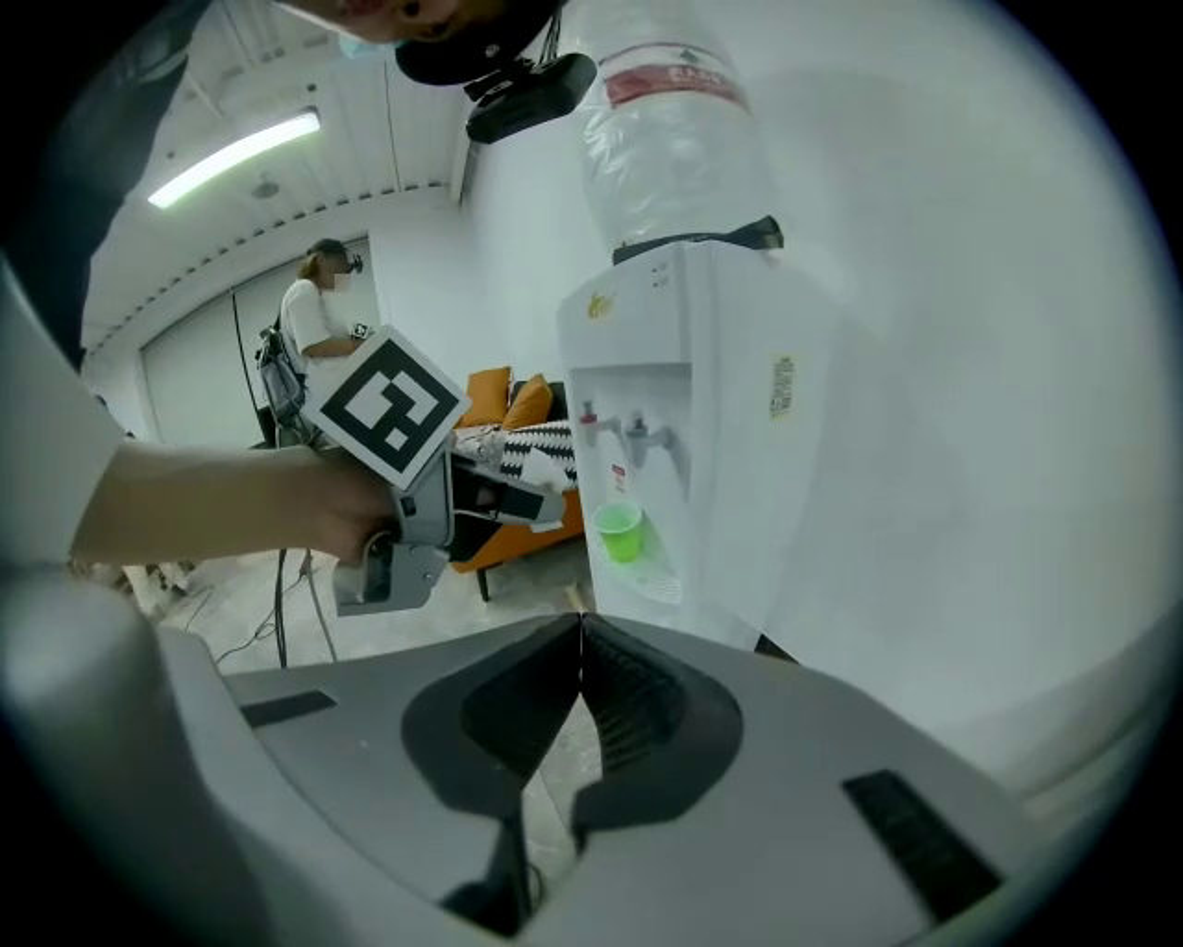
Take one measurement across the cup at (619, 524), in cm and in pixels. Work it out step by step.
True span ≈ 9.3 cm
Opposite edges: (619, 502), (619, 563)
Apparent span = 563 - 502 = 61 px
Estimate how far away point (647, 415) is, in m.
0.337
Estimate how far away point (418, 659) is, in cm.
6.0
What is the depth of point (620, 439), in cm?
40.9
